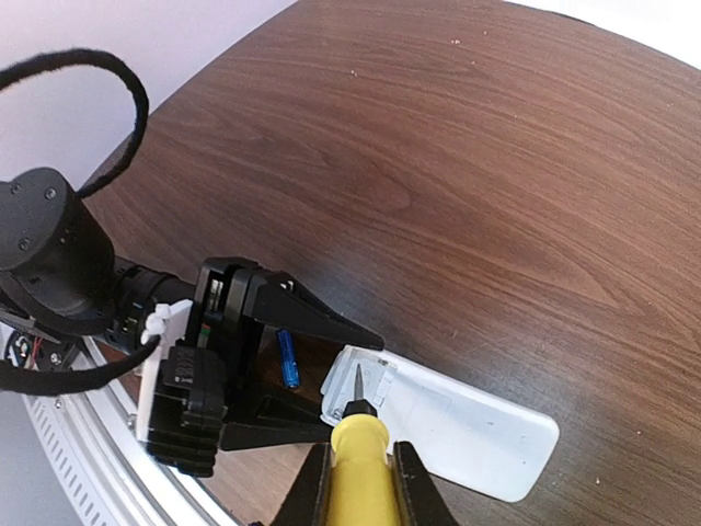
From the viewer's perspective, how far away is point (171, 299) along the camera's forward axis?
18.8 centimetres

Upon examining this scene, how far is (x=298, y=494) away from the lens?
0.065 metres

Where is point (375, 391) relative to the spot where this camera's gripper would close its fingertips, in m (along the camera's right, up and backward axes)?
(0.009, -0.018, -0.107)

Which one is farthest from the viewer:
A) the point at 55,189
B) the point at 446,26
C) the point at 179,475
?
the point at 446,26

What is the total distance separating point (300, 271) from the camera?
28.7cm

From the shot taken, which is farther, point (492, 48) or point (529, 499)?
point (492, 48)

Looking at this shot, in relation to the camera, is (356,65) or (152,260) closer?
(152,260)

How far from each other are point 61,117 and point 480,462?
0.629 metres

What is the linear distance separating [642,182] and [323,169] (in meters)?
0.297

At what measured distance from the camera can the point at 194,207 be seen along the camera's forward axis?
1.146 feet

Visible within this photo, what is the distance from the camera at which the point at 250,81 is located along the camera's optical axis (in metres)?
0.449

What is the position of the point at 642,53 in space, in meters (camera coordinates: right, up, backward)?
(0.395, 0.286, -0.349)

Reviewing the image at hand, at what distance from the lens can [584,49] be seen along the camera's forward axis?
0.365 m

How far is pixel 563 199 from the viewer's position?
269mm

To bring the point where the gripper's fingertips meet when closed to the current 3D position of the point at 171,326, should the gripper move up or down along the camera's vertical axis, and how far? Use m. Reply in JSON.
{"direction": "up", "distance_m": 0.025}

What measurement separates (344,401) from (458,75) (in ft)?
1.158

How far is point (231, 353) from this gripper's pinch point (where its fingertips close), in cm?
10.6

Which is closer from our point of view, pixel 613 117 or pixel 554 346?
pixel 554 346

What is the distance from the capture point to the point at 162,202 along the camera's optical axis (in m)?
0.367

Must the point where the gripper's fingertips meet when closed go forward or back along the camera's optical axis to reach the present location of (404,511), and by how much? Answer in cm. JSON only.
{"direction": "back", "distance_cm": 3.2}

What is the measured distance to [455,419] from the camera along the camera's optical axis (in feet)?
0.593

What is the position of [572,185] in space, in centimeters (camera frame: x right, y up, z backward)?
(18.3, 6.3, -27.3)

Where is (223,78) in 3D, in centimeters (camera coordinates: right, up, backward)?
(-19.2, 26.6, -47.5)

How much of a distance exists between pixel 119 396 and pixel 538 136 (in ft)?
1.457

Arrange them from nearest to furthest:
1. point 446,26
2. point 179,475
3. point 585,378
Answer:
point 585,378, point 179,475, point 446,26

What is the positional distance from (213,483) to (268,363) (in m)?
0.100

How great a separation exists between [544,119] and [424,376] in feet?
0.913
